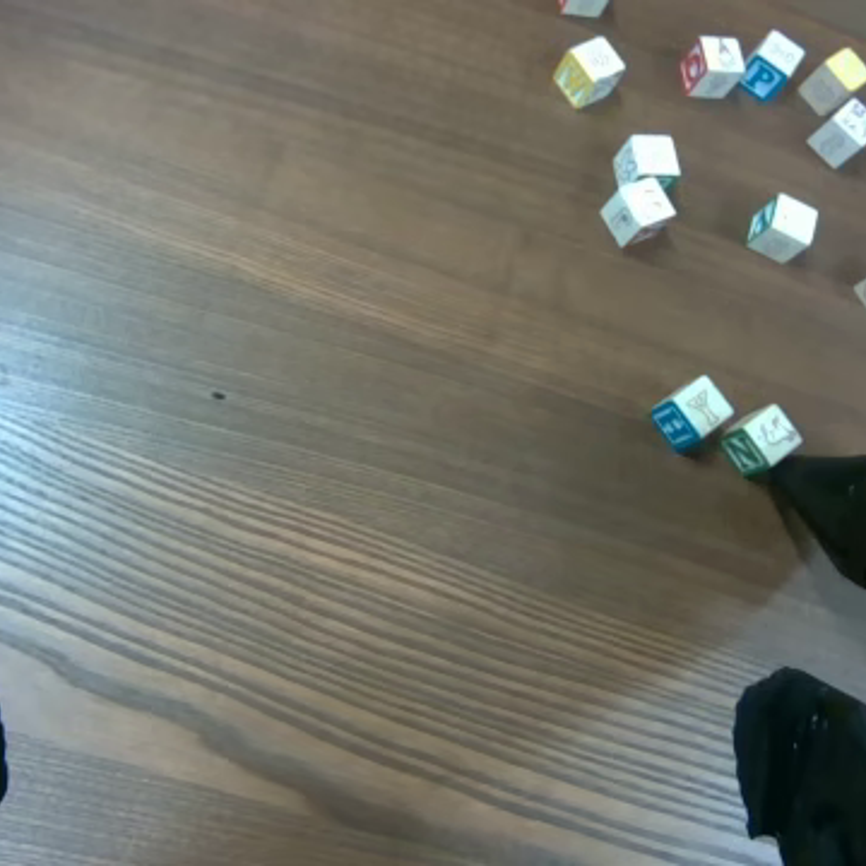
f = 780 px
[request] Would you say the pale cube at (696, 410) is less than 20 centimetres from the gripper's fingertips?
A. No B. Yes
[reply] A
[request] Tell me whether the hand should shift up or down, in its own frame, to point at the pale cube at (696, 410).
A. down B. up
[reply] A
